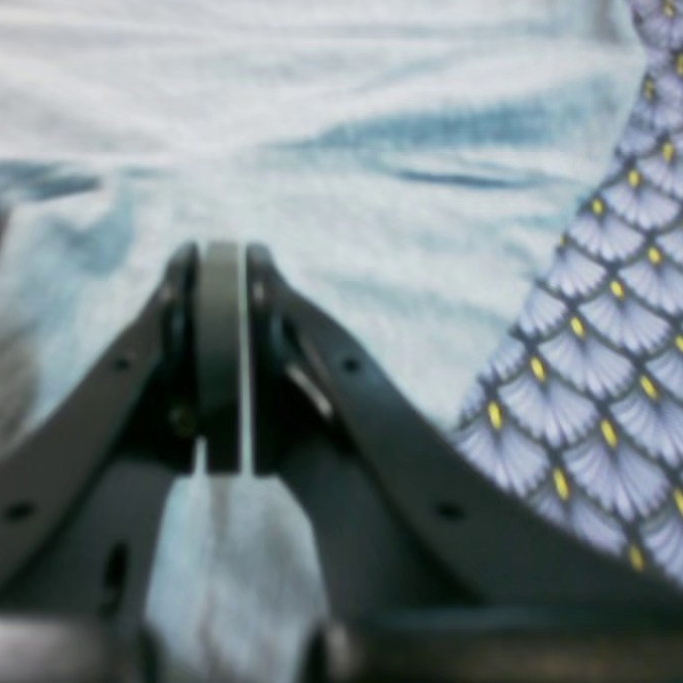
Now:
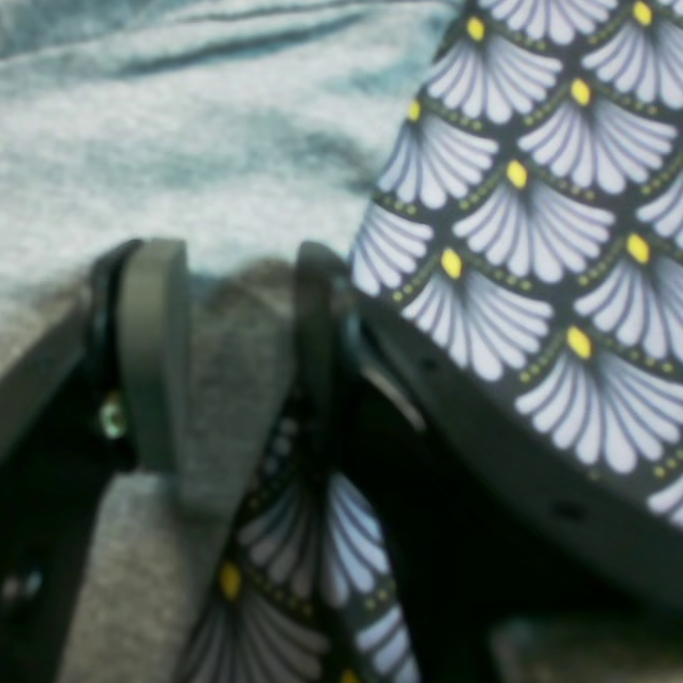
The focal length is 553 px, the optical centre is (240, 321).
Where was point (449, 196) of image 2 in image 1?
[577, 290]
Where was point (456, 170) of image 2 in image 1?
[583, 278]
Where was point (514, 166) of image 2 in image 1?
[615, 284]
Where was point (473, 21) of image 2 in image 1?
[597, 203]
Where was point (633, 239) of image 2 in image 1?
[677, 340]
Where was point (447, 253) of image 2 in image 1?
[574, 319]
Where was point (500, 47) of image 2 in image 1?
[610, 220]
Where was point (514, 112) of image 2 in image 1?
[616, 256]
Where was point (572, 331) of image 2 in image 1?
[641, 379]
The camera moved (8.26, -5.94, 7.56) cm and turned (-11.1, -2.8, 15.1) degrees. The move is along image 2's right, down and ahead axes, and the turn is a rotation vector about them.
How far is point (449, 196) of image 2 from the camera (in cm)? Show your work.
In image 1: (577, 290)
Lens distortion: small
Corrected for the turn = (577, 290) rotated by (11.1, 2.8, -15.1) degrees = (596, 79)
Parallax in x = 596 - 449 = 147 px
Pixels from centre = 596 - 240 = 356 px
Depth = (focal length * move right - pixels from centre * move ahead) / parallax = (553 * 8.26 - 356 * 7.56) / 147 = (4567.78 - 2691.36) / 147 = 1876.42 / 147 = 12.8 cm
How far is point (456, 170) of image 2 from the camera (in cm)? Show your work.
In image 1: (583, 278)
Lens distortion: small
Corrected for the turn = (583, 278) rotated by (11.1, 2.8, -15.1) degrees = (601, 64)
Parallax in x = 601 - 456 = 145 px
Pixels from centre = 601 - 240 = 361 px
Depth = (focal length * move right - pixels from centre * move ahead) / parallax = (553 * 8.26 - 361 * 7.56) / 145 = (4567.78 - 2729.16) / 145 = 1838.62 / 145 = 12.7 cm
